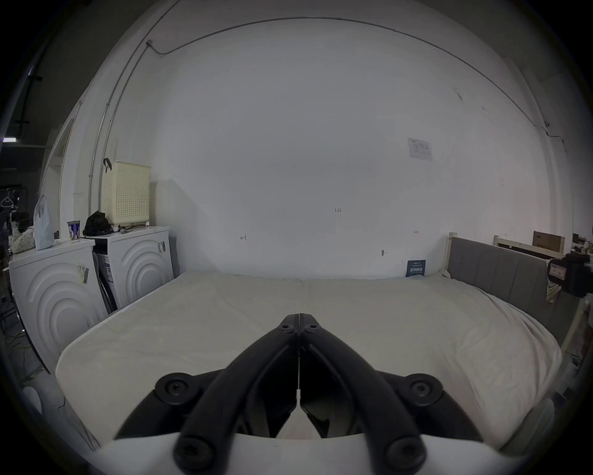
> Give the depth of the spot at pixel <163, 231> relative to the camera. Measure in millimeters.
The spot at pixel <163, 231> sits 1054 millimeters from the camera.
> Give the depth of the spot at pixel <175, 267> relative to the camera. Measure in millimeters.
The spot at pixel <175, 267> sits 1282 millimeters from the camera.
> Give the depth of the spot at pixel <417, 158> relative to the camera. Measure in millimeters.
The spot at pixel <417, 158> sits 1038 millimeters from the camera.
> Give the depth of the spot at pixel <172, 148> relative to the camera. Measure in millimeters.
The spot at pixel <172, 148> sits 1149 millimeters from the camera.
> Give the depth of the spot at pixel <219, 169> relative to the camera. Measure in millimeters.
The spot at pixel <219, 169> sits 1151 millimeters from the camera.
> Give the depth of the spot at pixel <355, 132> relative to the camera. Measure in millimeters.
The spot at pixel <355, 132> sits 1052 millimeters from the camera.
